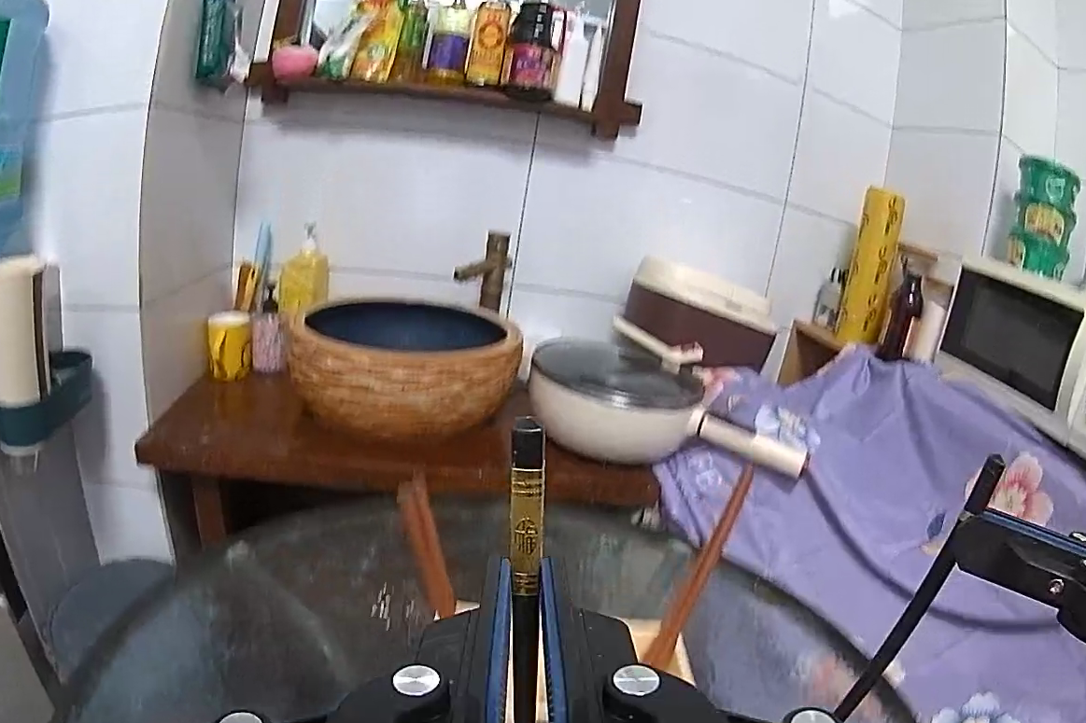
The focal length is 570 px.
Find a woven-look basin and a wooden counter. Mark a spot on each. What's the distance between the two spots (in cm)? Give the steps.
Woven-look basin: pixel (403, 373), depth: about 75.8 cm
Wooden counter: pixel (268, 448), depth: about 76.3 cm
Difference in the image plane: about 22.9 cm
Depth difference = 76.3 - 75.8 = 0.5 cm
Distance = sqrt(difference in the image plane^2 + depth difference^2) = sqrt(22.9^2 + 0.5^2) = 22.9 cm
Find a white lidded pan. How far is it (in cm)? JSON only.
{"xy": [618, 401], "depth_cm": 80.6}
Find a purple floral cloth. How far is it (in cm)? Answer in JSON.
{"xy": [903, 504], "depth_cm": 80.0}
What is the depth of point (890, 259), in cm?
104.9
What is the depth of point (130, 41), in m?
0.521
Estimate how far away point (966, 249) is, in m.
0.928
